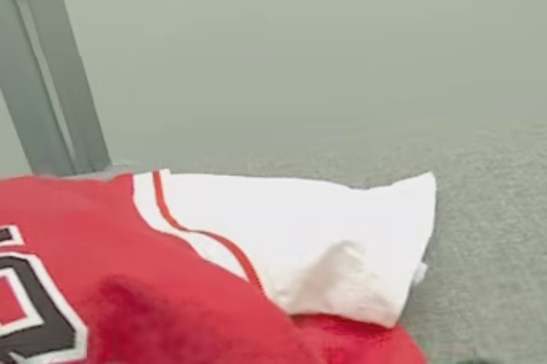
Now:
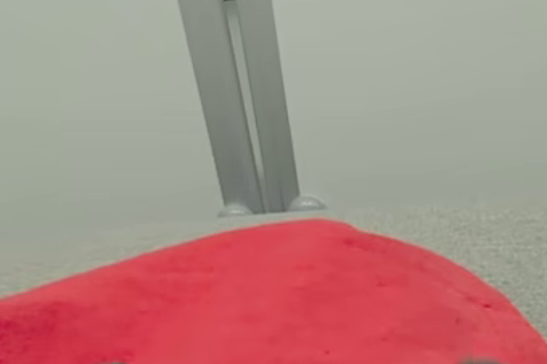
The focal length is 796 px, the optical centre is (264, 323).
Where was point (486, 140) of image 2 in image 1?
[286, 92]
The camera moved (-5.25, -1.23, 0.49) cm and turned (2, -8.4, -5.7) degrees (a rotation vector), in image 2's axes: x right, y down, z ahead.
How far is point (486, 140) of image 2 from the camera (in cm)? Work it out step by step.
Same point in image 1: (286, 92)
Lens distortion: small
Without the rotation = (286, 92) rotated by (-2, 8.4, 5.7) degrees = (425, 127)
Shift in x = 425 - 486 = -61 px
Pixels from centre = 425 - 264 = 161 px
Depth = (focal length * move right - pixels from centre * move ahead) / shift = (796 * (-5.25) - 161 * 0.49) / (-61) = (-4179 - 78.89) / (-61) = -4257.89 / (-61) = 69.8 cm
